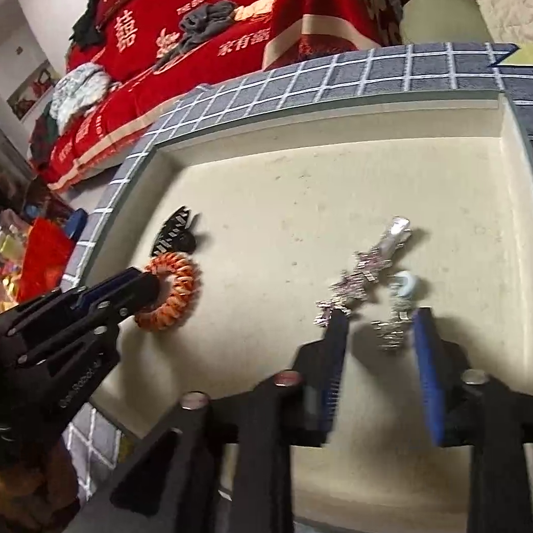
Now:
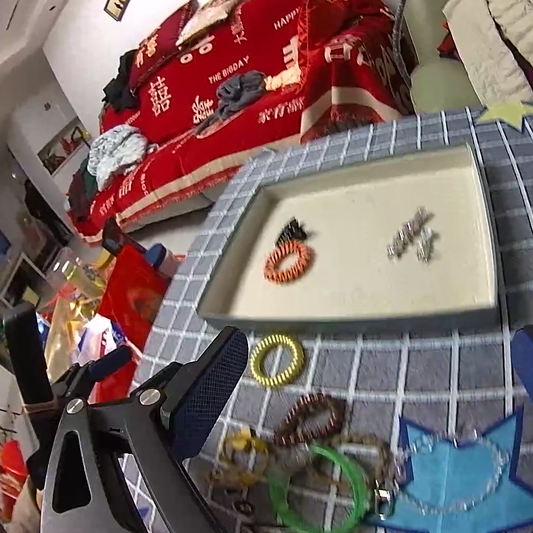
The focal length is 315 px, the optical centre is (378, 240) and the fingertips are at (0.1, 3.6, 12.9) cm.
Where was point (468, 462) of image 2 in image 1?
out of view
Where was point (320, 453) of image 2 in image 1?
out of view
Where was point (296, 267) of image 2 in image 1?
[166, 306]
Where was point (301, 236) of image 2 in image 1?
[187, 243]
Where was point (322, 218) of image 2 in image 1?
[232, 207]
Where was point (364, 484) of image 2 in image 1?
out of view
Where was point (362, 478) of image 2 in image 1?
out of view
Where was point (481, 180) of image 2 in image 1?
[529, 167]
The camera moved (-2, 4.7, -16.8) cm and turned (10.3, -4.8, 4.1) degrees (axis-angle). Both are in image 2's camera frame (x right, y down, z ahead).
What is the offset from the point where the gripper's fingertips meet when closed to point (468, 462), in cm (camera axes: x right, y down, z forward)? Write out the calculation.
Same point in image 1: out of view, so can't triangulate
Depth by eye ≈ 16.3 cm
Right of the camera ≈ 5.9 cm
Down from the camera ≈ 14.6 cm
From the fingertips = (right, down, depth) − fingertips = (5.9, 14.6, 16.3) − (0.1, 3.6, 12.9) = (5.8, 11.0, 3.4) cm
Between the fingers? no
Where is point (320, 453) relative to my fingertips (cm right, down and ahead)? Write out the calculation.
Same point in image 1: out of view, so can't triangulate
Depth by eye ≈ 17.9 cm
Right of the camera ≈ -4.0 cm
Down from the camera ≈ 14.8 cm
From the fingertips = (right, down, depth) − fingertips = (-4.0, 14.8, 17.9) − (0.1, 3.6, 12.9) = (-4.1, 11.2, 5.0) cm
Between the fingers? no
